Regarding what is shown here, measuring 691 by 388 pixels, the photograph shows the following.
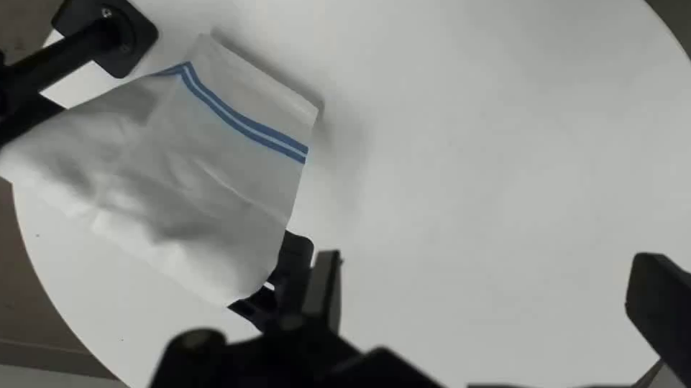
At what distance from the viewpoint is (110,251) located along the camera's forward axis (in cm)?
72.7

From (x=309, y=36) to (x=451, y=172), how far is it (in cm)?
21.7

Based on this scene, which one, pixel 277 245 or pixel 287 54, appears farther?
pixel 287 54

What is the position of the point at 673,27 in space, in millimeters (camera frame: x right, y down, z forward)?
(693, -353, 1081)

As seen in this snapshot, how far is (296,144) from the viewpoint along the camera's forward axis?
1.678 ft

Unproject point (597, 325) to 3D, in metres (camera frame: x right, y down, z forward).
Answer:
(0.346, 0.180, 0.696)

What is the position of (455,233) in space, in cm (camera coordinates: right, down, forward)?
(13.8, 4.9, 64.9)

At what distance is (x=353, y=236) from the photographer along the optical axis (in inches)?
26.52

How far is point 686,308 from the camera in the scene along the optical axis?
0.126 m

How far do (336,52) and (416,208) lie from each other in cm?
20.7

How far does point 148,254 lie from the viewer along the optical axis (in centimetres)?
38.3

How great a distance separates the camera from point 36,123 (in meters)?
0.395

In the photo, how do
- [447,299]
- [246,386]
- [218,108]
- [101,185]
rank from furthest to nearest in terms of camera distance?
1. [447,299]
2. [218,108]
3. [101,185]
4. [246,386]

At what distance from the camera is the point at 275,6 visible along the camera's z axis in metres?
0.539

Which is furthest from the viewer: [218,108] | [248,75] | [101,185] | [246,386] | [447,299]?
[447,299]

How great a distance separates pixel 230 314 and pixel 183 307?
0.067 metres

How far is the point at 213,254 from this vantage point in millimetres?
389

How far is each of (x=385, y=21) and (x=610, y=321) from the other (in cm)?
49.8

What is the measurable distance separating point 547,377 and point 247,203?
57.0cm

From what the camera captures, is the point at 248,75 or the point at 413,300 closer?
the point at 248,75

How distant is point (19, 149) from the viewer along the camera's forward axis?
0.365m

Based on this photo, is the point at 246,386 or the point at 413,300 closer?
the point at 246,386

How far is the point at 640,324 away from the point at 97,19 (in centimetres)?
55.8
